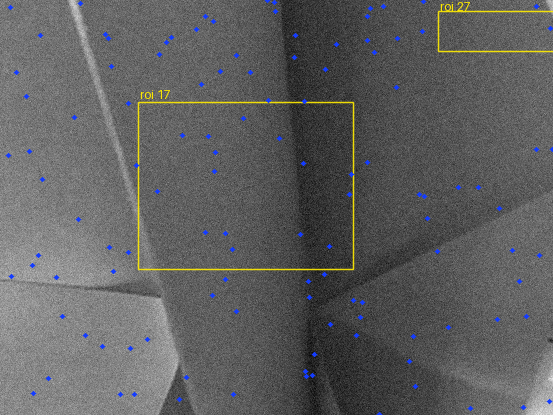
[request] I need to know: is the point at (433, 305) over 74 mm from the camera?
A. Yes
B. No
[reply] A
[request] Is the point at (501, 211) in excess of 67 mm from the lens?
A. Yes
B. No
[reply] A
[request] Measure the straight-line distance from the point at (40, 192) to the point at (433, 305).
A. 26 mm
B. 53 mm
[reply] B
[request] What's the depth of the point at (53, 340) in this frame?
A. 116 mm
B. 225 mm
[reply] A
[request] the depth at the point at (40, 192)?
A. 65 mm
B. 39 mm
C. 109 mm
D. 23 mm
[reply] C
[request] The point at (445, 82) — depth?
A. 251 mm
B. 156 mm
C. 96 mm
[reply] C
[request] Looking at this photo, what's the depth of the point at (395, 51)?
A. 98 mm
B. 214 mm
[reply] A
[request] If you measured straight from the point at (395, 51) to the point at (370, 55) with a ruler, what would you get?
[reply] 3 mm
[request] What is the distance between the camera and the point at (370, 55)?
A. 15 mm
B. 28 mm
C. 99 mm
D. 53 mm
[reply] C
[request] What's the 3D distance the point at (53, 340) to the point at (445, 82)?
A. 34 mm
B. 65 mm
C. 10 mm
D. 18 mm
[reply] B
